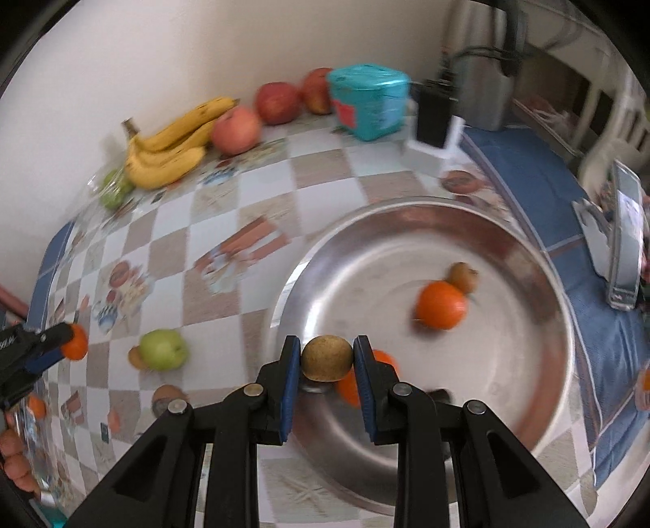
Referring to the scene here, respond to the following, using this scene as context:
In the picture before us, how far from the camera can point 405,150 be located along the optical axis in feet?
0.776

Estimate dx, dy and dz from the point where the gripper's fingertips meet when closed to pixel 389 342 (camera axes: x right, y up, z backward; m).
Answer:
(0.048, -0.011, -0.047)

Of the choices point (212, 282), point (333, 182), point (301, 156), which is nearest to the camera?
point (212, 282)

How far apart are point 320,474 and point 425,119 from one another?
0.303 metres

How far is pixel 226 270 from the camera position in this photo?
0.226 m

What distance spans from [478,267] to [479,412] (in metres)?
0.156

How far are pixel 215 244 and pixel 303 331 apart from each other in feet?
0.453

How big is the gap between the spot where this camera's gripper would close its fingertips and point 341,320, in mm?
61

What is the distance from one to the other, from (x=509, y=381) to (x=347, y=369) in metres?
0.141

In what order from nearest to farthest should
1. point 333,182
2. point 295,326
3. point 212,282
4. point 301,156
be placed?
point 295,326 < point 212,282 < point 333,182 < point 301,156

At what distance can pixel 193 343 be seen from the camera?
20.0cm

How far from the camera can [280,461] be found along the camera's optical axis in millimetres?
149

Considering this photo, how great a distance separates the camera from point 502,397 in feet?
0.457

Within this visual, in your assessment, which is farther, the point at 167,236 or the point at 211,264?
the point at 167,236

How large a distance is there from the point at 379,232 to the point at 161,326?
230mm

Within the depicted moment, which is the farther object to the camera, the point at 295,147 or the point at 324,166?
the point at 295,147

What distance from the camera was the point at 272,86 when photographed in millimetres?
289

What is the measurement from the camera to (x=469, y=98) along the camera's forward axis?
0.249 metres

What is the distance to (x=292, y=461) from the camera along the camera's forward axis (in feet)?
0.485

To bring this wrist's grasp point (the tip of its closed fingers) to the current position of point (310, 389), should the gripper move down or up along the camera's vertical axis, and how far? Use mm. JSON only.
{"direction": "down", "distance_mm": 38}

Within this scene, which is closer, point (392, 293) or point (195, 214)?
point (392, 293)

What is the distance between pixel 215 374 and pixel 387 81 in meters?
0.342

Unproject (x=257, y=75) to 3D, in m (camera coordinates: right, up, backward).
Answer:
(-0.114, 0.350, -0.310)

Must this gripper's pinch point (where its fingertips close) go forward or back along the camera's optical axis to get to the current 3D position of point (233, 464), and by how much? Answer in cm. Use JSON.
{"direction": "back", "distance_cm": 8.2}

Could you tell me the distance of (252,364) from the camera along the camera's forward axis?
0.186 meters

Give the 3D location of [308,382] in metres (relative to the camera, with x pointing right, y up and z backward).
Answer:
(-0.010, -0.069, -0.157)

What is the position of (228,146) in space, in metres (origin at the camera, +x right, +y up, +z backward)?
(-0.129, 0.180, -0.285)
